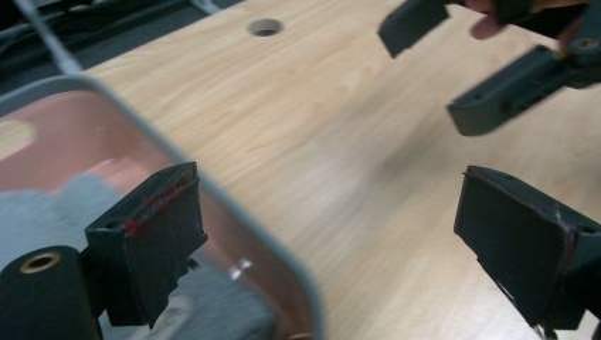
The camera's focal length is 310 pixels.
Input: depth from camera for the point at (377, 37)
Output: approximately 416 mm
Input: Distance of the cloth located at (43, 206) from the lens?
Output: approximately 226 mm
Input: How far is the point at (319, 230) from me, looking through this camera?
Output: approximately 248 mm
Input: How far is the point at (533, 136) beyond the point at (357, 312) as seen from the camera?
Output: approximately 94 mm
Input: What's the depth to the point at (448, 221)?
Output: approximately 251 mm
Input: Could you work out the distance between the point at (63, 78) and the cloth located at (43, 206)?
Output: approximately 96 mm
